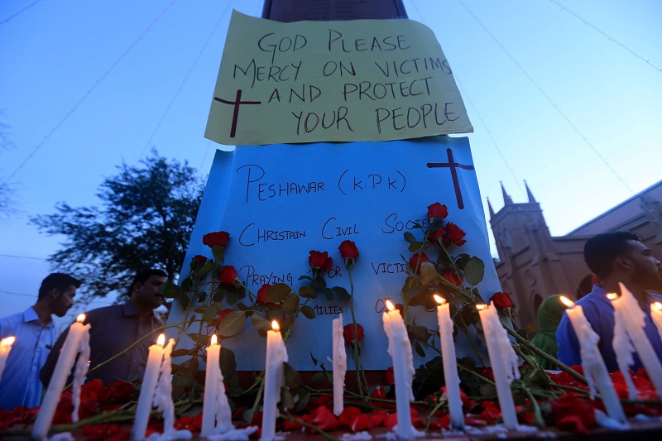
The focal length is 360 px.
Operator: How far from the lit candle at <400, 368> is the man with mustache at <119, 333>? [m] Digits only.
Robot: 1.119
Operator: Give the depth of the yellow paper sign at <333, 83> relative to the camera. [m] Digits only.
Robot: 1.040
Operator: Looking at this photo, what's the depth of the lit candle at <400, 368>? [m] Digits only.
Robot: 0.529
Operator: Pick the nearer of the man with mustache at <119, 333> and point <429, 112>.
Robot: point <429, 112>
